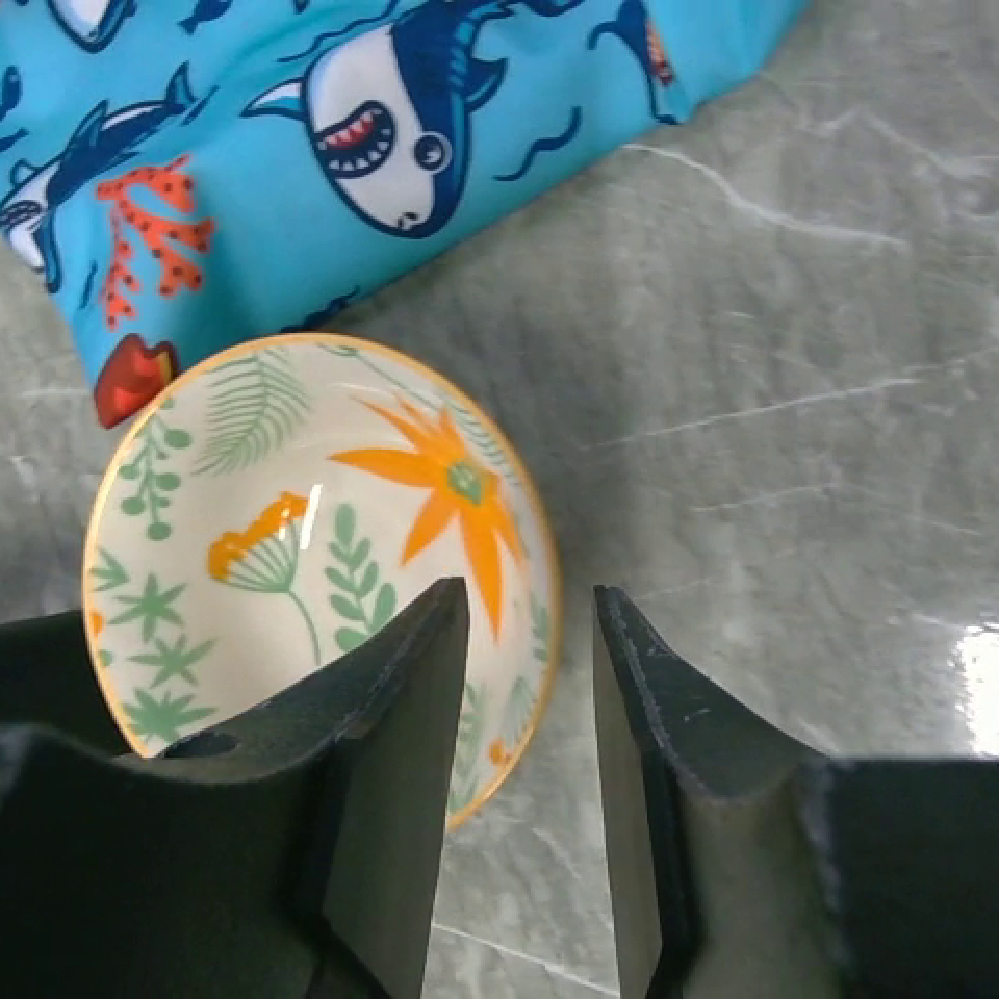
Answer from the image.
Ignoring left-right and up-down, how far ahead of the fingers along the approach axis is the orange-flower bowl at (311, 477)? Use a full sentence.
Depth-wise, along the approach, the orange-flower bowl lies in front of the fingers by 7.0 cm.

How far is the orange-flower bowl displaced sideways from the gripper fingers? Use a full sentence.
Centering the tool tip on the orange-flower bowl calls for a sideways translation of 6.5 cm left.

